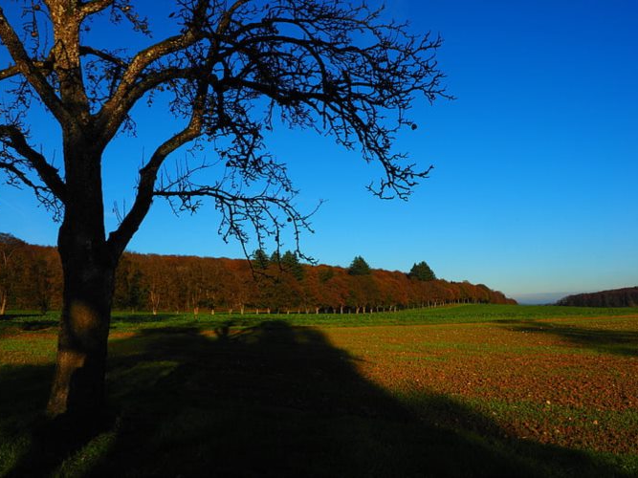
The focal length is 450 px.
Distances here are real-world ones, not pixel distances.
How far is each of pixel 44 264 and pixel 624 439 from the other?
3060 inches

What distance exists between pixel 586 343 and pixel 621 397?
57.9 ft

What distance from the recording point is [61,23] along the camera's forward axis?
6598 millimetres

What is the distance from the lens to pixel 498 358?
72.0 feet

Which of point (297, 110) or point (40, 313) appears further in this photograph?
point (40, 313)

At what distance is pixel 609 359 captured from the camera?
69.5 ft

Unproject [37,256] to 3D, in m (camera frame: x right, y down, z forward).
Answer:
(-44.05, 2.78, 70.26)

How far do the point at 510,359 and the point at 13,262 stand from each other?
68602 millimetres

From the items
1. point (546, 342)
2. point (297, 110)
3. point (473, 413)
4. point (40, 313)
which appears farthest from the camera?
point (40, 313)

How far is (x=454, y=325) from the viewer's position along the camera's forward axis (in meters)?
49.8

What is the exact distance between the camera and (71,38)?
663 cm

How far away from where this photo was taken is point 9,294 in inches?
2591

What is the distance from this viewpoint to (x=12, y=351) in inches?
813

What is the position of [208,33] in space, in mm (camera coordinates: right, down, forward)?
(-1714, -3170, 6943)

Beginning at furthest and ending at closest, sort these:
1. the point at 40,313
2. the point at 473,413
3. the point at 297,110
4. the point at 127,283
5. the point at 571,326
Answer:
the point at 127,283, the point at 40,313, the point at 571,326, the point at 473,413, the point at 297,110

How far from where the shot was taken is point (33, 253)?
71.4m

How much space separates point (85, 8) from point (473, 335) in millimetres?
35555

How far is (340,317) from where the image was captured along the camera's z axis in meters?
67.3

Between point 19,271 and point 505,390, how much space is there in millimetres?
71364

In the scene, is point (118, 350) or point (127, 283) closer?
point (118, 350)

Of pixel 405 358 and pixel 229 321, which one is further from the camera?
pixel 229 321

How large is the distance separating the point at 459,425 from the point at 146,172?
8033 mm

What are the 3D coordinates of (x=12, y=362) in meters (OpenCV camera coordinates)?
(-10.94, 4.43, 16.03)
